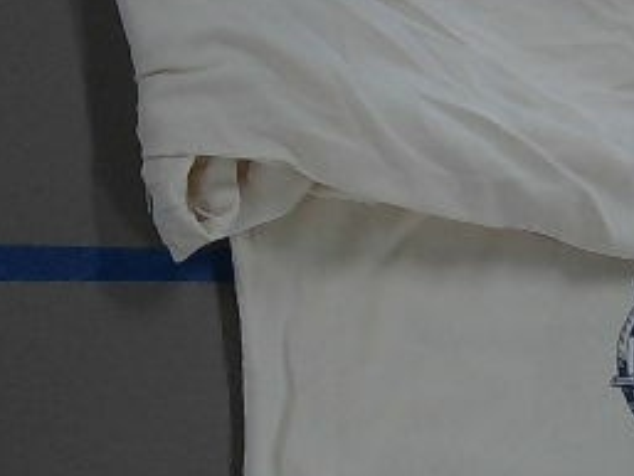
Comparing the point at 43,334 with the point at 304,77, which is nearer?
the point at 43,334

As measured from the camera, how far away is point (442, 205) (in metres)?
0.349

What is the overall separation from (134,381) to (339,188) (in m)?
0.081

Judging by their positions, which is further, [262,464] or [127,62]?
[127,62]

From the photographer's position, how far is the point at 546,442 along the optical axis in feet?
1.167

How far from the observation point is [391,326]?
0.350m

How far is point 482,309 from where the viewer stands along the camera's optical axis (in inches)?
14.20

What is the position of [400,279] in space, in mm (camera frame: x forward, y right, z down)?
(356, 26, 13)

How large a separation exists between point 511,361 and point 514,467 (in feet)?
0.108

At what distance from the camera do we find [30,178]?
1.087ft

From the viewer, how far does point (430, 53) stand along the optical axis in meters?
0.370

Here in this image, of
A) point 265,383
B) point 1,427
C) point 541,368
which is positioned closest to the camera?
point 1,427

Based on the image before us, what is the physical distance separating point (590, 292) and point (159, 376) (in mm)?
143

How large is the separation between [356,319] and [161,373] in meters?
0.060

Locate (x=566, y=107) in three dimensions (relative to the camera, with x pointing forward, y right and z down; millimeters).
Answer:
(377, 83, -44)

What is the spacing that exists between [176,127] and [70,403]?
0.082 metres

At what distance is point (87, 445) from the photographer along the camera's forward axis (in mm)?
319

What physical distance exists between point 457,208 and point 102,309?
0.356 ft

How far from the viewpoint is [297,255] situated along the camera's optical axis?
0.347m

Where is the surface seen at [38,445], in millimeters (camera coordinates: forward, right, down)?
(315, -73, 55)

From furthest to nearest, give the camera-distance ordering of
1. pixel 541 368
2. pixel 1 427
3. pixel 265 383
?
pixel 541 368
pixel 265 383
pixel 1 427

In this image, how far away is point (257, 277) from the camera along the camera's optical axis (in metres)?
0.340

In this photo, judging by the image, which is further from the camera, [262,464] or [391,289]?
[391,289]
